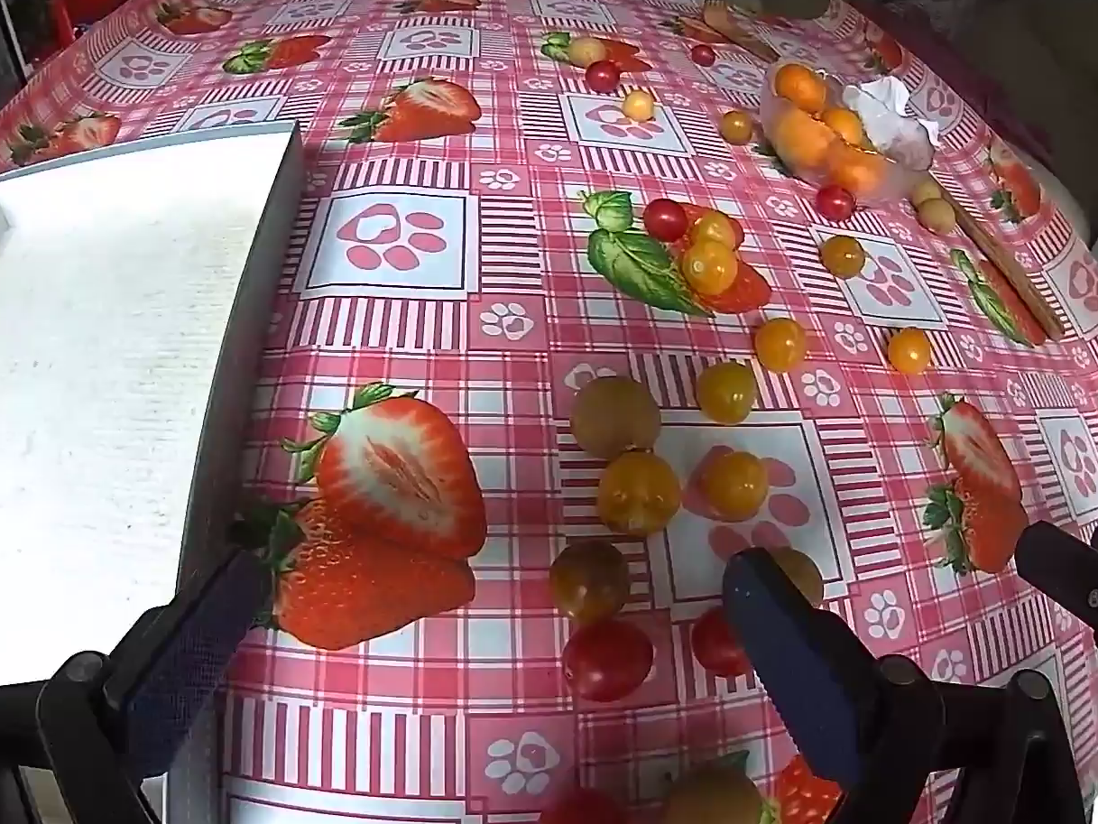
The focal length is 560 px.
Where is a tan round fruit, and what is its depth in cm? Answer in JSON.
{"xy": [615, 412], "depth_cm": 16.4}
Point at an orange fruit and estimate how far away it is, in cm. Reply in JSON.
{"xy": [796, 83], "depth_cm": 27.5}
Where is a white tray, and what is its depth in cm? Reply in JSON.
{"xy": [59, 380], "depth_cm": 17.7}
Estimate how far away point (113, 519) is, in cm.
14.9
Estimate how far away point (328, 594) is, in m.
0.147
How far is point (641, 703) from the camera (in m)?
0.133
